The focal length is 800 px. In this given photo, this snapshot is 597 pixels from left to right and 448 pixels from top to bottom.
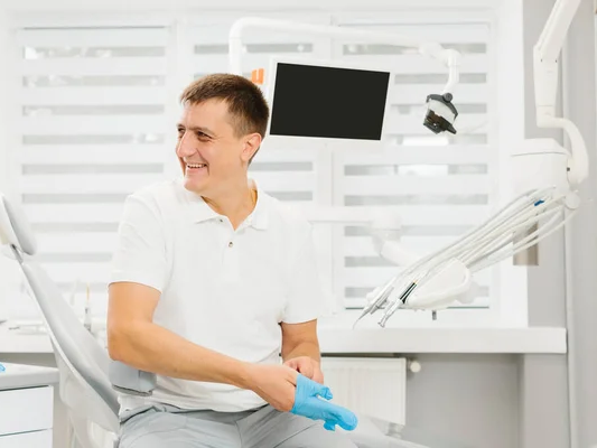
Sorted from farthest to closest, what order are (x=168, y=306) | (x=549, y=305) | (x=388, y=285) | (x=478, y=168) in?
1. (x=478, y=168)
2. (x=549, y=305)
3. (x=388, y=285)
4. (x=168, y=306)

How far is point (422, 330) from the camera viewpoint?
2.73 m

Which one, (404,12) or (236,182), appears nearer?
(236,182)

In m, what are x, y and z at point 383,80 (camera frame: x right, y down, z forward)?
(0.28, -0.48, 2.66)

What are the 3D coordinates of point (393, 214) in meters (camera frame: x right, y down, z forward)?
(0.31, -0.03, 2.63)

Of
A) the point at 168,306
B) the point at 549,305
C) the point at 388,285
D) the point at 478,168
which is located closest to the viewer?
the point at 168,306

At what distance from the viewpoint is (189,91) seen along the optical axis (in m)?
1.89

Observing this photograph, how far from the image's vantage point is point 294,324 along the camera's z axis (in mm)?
1988

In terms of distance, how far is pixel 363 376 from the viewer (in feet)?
9.43

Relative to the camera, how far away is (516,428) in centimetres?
299

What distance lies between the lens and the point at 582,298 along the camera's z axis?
108 inches

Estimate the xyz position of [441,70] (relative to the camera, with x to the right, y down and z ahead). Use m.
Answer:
(0.59, -0.63, 3.28)

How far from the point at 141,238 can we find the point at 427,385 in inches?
63.9

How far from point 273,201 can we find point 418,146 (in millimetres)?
1364

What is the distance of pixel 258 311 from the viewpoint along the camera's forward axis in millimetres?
1865

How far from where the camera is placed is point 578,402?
2734mm

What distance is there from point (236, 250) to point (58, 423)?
1548mm

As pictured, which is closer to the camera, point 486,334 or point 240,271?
point 240,271

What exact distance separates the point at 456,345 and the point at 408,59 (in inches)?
48.4

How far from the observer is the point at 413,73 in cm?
328

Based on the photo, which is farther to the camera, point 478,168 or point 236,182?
point 478,168

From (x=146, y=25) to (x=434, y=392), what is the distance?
191cm

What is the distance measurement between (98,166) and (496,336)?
5.79 feet
